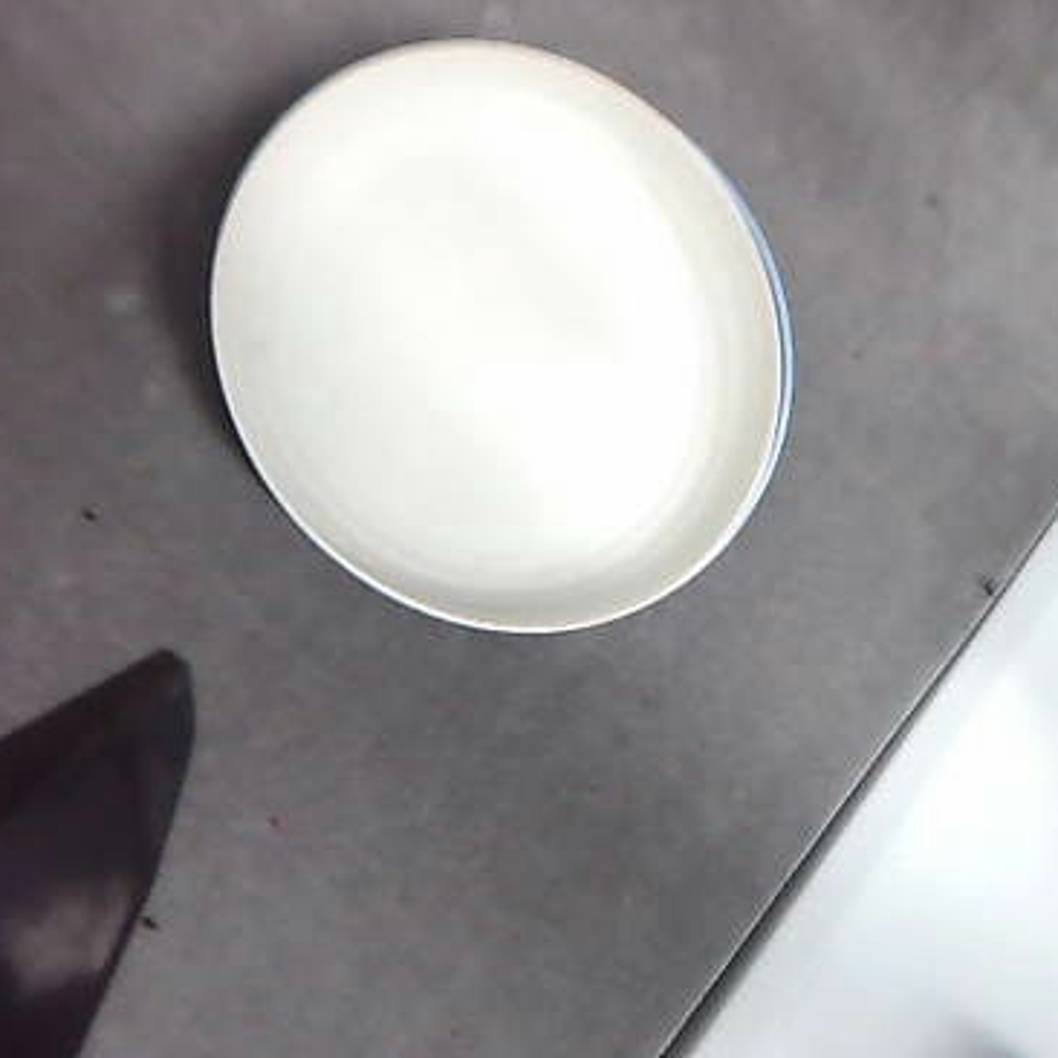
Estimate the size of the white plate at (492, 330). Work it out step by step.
Actual span ≈ 20.9 cm
Opposite edges: (279, 119), (717, 556)
Span in the image = √((717 - 279)² + (556 - 119)²) = 619 px
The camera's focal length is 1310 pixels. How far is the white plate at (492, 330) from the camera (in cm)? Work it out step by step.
Depth = focal length · actual span / span in the image = 1310 · 20.9 / 619 = 44.2 cm
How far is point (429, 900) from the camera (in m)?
0.418
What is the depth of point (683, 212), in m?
0.496
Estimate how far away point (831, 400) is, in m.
0.520
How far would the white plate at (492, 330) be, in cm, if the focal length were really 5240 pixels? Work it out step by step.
Depth = focal length · actual span / span in the image = 5240 · 20.9 / 619 = 176.9 cm
